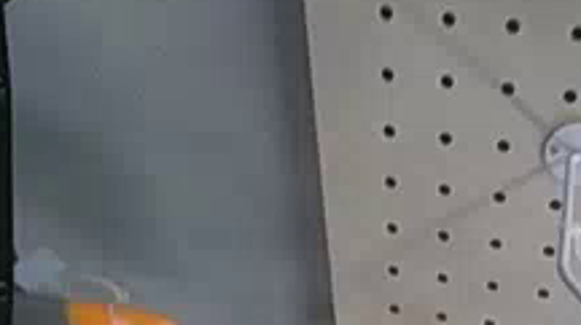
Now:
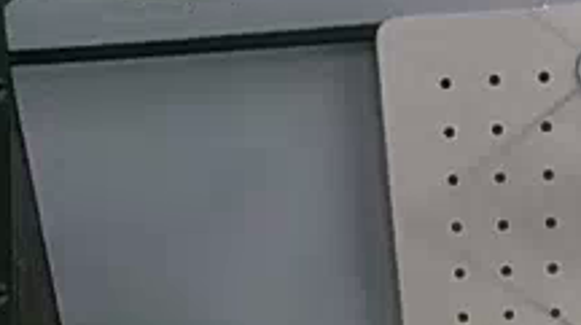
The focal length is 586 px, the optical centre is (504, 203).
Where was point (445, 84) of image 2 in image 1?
out of view
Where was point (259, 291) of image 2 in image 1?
[142, 3]
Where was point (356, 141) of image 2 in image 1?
out of view
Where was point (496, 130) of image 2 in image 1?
out of view
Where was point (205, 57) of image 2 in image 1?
out of view
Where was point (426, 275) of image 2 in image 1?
[341, 9]
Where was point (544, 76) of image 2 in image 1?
out of view
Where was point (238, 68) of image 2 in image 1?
out of view
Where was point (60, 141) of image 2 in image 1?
out of view
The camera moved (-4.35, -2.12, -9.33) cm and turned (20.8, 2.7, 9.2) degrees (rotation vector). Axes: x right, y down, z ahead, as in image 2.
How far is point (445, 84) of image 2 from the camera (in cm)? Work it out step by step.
In image 1: out of view, so can't triangulate
Depth by eye ≈ 34.5 cm
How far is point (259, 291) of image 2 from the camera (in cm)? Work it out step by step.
In image 1: (142, 3)
Lens distortion: small
With the camera's turn undone = (142, 3) rotated by (-20.8, -2.7, -9.2) degrees = (107, 281)
Parallax in x = 107 - 259 = -152 px
Pixels from centre = 107 - 504 = -397 px
Depth = (focal length * move right - pixels from centre * move ahead) / parallax = (586 * (-4.35) - (-397) * (-9.33)) / (-152) = (-2549.1 - 3704.01) / (-152) = -6253.11 / (-152) = 41.1 cm
